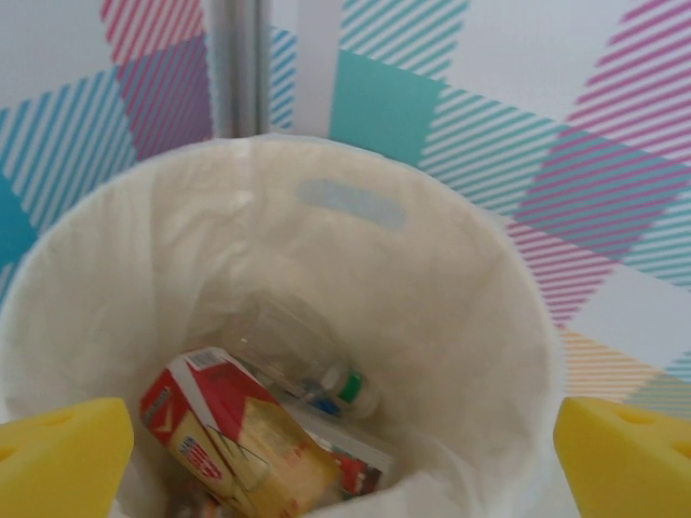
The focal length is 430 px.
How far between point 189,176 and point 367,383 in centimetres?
25.5

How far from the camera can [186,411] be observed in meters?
0.282

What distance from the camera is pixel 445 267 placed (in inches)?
11.62

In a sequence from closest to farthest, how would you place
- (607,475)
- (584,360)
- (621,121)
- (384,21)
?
(607,475) → (621,121) → (384,21) → (584,360)

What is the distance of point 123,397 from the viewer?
29.1 centimetres

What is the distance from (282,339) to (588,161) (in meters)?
0.310

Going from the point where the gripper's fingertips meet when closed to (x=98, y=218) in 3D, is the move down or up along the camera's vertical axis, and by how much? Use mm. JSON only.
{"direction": "up", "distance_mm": 60}

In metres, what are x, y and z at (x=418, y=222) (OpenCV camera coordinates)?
(0.056, -0.027, 0.303)

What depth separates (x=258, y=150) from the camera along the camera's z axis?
29.9 centimetres

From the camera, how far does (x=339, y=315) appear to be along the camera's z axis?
39.7 cm

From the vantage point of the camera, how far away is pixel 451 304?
297 millimetres

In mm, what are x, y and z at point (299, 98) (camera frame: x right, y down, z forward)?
(-35, -143, 373)

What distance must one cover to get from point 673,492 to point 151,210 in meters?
0.285

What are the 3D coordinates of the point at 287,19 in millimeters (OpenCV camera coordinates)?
(-41, -190, 332)

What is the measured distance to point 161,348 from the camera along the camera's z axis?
327 millimetres

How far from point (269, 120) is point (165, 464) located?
11.88 inches

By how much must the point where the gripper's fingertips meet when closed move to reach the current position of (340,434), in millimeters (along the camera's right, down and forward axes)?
(0, 103, 243)

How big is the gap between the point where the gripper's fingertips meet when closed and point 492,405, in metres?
0.142

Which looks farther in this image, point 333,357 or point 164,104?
point 333,357

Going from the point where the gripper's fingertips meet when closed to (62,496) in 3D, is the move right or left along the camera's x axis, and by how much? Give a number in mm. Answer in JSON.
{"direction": "left", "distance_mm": 48}

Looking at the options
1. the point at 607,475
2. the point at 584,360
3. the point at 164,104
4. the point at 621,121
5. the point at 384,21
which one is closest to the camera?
the point at 607,475

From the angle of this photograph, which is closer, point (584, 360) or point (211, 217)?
point (211, 217)

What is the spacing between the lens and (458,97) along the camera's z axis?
30.9 cm

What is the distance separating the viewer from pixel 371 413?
41.1 centimetres

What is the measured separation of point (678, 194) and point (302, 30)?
29.5cm

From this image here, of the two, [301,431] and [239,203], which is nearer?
[301,431]

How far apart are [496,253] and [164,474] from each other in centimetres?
27.9
